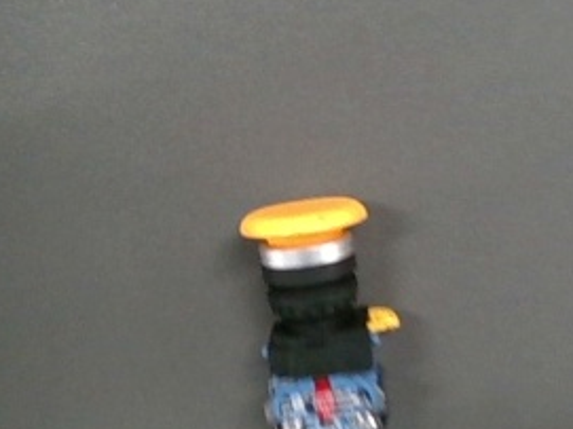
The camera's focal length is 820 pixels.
Please compute the straight-line distance between the spot at pixel (525, 100) and the spot at pixel (170, 41). (Unit: cm) Leave out the unit.
11.8
What distance is there between the spot at pixel (356, 208) and the spot at pixel (540, 201) (cm)? Leave out the unit.
6.3
What is the depth value of the spot at pixel (379, 417) (cm)? Leave out the unit.
25.2
does the spot at pixel (125, 66) sit further than 37 cm away from the lens
Nope
